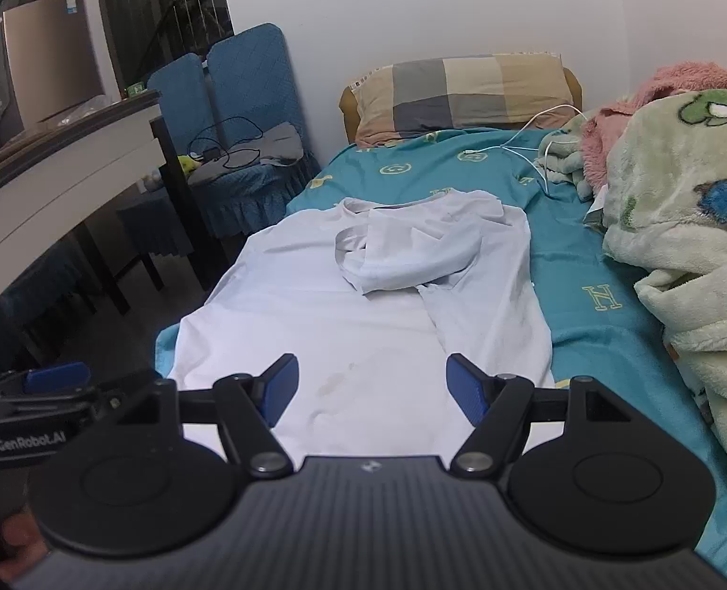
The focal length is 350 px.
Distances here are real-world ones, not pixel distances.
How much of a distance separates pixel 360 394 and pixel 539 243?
33.4 centimetres

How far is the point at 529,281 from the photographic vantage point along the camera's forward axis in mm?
369

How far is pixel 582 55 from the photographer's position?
84.3cm

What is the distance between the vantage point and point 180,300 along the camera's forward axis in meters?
1.34

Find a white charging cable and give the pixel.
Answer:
[514,148]

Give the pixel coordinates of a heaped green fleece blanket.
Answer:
(675, 221)

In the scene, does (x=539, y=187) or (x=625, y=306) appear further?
(x=539, y=187)

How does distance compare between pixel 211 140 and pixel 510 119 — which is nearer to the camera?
pixel 510 119

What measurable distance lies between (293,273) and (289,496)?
17.70 inches

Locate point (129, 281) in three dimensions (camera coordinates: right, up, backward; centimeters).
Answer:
(-125.5, 5.4, -159.3)

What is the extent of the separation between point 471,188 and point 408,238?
0.807 feet

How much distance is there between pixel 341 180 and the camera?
767 millimetres

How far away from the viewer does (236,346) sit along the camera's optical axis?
38.8 centimetres

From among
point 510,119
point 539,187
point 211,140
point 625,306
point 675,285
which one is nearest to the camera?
point 675,285

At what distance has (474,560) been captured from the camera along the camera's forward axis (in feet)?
0.12

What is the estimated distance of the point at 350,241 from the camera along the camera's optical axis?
1.633ft

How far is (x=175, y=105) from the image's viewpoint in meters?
1.21

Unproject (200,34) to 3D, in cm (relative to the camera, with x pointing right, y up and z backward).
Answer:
(-77.6, 120.1, -117.9)

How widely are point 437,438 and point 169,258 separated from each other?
1.79 metres
